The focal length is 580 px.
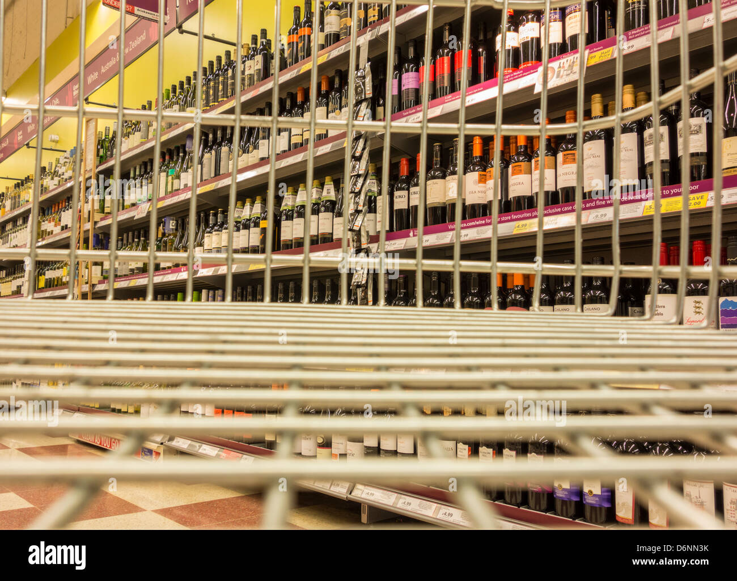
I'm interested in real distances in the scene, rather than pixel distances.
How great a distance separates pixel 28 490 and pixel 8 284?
15.8 ft

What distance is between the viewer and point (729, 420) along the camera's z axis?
0.93 ft

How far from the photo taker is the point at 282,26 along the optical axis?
13.5 ft

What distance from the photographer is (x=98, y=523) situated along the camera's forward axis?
2.40 metres

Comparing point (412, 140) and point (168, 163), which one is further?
point (168, 163)

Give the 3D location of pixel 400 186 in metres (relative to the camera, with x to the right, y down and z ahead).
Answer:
(0.14, -0.46, 2.59)

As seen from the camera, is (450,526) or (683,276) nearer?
(683,276)

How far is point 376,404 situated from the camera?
0.29m

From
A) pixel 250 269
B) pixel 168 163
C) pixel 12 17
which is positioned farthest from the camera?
pixel 12 17

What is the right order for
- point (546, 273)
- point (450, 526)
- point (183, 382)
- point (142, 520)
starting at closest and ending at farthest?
point (183, 382) < point (546, 273) < point (450, 526) < point (142, 520)

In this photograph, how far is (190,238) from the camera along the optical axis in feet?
3.97

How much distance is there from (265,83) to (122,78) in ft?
6.77

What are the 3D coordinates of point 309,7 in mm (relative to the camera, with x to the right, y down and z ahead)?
(-336, -1623, 3320)

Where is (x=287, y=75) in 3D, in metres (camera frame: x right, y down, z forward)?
(-0.40, -1.06, 2.86)

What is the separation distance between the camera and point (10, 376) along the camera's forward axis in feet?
1.09

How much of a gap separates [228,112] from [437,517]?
2.73 m

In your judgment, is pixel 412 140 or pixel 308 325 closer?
pixel 308 325

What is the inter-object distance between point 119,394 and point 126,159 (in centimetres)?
521

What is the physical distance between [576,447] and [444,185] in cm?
217

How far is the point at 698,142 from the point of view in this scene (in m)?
1.63

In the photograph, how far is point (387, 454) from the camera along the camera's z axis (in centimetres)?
241

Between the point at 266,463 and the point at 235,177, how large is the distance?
1054mm

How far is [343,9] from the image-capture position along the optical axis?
9.66 ft
